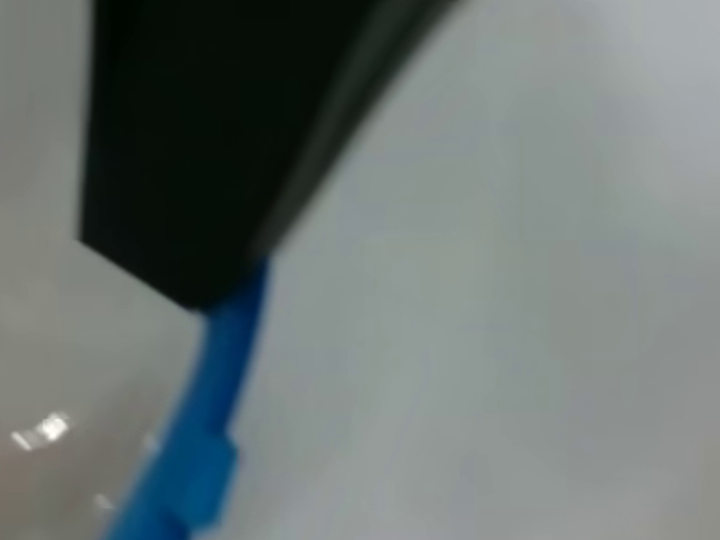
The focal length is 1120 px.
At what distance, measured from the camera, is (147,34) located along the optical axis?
12.1cm

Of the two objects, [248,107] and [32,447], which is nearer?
[248,107]

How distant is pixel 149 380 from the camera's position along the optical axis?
0.703ft

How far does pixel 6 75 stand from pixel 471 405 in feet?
0.39

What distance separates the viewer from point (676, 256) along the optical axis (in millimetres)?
209

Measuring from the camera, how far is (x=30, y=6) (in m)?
0.24

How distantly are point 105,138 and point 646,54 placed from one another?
4.99 inches

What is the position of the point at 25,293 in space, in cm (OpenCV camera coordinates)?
(-6.5, 0.4, 22.1)

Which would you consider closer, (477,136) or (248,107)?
(248,107)

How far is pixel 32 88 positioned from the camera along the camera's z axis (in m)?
0.23

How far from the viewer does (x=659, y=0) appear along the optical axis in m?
0.22

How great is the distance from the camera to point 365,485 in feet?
0.67

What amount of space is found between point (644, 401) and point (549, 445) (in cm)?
1.9

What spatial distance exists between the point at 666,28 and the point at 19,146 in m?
0.13

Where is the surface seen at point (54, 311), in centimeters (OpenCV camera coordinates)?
(-5.9, 0.8, 21.9)

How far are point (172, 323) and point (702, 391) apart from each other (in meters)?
0.10

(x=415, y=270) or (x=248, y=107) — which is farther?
(x=415, y=270)

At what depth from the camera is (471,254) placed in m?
0.21

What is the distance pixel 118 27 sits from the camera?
0.400 ft

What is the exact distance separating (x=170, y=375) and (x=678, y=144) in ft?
0.35

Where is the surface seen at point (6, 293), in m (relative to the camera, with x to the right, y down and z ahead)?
(-0.069, 0.004, 0.222)
